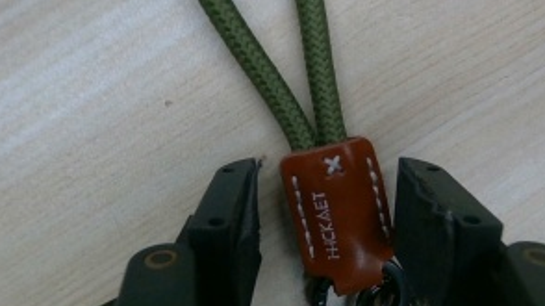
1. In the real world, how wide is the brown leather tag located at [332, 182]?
Probably around 0.024 meters.
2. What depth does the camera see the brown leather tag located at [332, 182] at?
The depth is 0.100 meters.
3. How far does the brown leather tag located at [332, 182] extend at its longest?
around 0.039 meters
